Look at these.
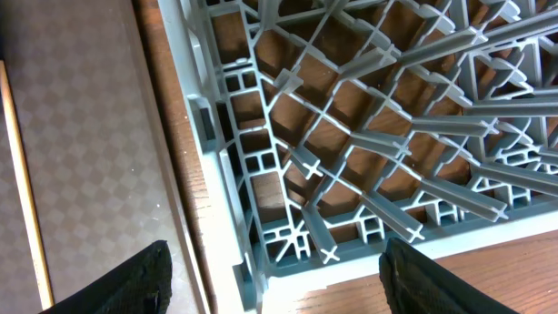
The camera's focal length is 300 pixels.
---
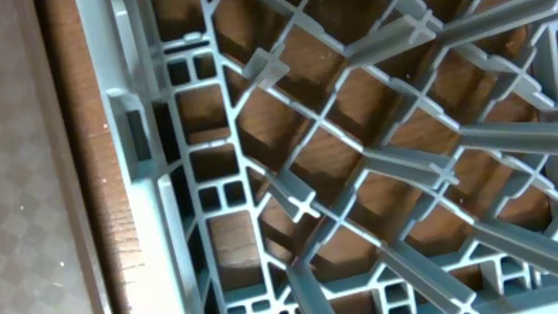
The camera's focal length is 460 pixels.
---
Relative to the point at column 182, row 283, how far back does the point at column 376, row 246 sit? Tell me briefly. Around 9 cm, I think.
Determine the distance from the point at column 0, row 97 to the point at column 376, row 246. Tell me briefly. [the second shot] Best guess: 22 cm.
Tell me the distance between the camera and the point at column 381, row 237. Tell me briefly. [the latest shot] 27 cm from the camera.
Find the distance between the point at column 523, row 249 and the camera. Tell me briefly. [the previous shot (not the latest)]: Close to 29 cm.
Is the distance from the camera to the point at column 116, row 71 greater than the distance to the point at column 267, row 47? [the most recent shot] No
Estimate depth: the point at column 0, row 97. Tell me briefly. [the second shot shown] Looks like 23 cm.
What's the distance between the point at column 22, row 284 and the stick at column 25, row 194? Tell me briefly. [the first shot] That's roughly 8 cm.
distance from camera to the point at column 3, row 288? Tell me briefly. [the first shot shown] Somewhere near 26 cm.
